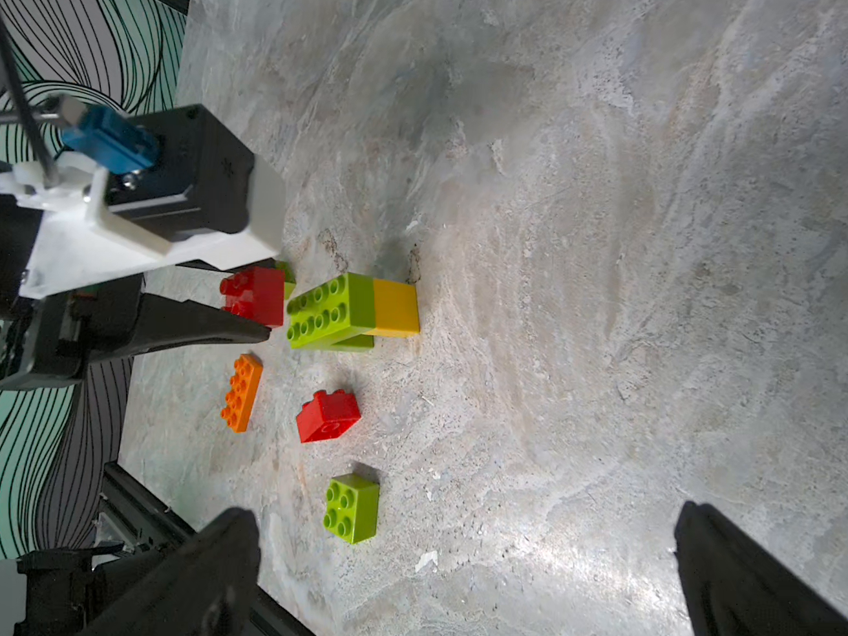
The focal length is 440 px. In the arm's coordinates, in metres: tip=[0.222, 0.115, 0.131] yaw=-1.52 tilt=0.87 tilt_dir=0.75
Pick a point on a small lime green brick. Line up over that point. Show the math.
Small lime green brick: pixel (349, 521)
Spot straight below the gripper: (638, 442)
Offset right in the picture ≈ -0.182 m
Offset up in the picture ≈ -0.064 m
Picture right, in the arm's axes = (cos(yaw), sin(yaw)) = (cos(-1.52), sin(-1.52)) = (0.051, -0.999)
Picture up, in the arm's axes = (-sin(yaw), cos(yaw)) = (0.999, 0.051)
Move = offset right × picture right + offset up × picture up = -0.182 × (0.051, -0.999) + (-0.064) × (0.999, 0.051) = (-0.073, 0.179) m
Target = tip + move = (0.222, 0.115) + (-0.073, 0.179) = (0.149, 0.294) m
Distance to move = √((-0.073)² + 0.179²) = 0.193 m
Lined up to begin with (within 0.02 m)? 0.193 ≥ 0.02, so no
